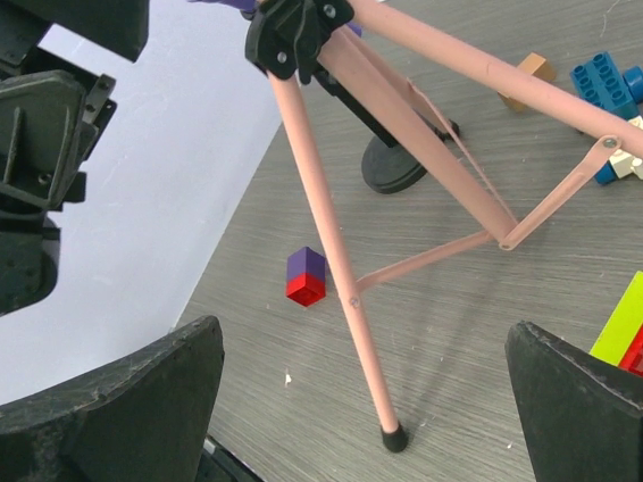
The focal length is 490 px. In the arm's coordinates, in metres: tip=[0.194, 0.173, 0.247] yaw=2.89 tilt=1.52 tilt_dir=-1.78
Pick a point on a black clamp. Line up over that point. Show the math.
Black clamp: pixel (297, 19)
Spot straight below the gripper: (614, 475)
Offset right in the image: about -0.012 m
Offset up in the image: about 0.148 m
Image right, in the arm's axes = (cos(yaw), sin(yaw)) = (cos(2.89), sin(2.89)) = (-0.969, 0.249)
Image up, in the arm's axes = (-sin(yaw), cos(yaw)) = (-0.249, -0.969)
Move = offset right * image right + offset up * image up = -0.012 * (-0.969, 0.249) + 0.148 * (-0.249, -0.969) = (-0.025, -0.146) m
New position = tip + move = (0.194, 0.173) + (-0.025, -0.146) = (0.169, 0.027) m
Length of the move = sqrt((-0.025)^2 + (-0.146)^2) = 0.148 m
Lined up before the move (within 0.02 m)? 0.148 >= 0.02, so no
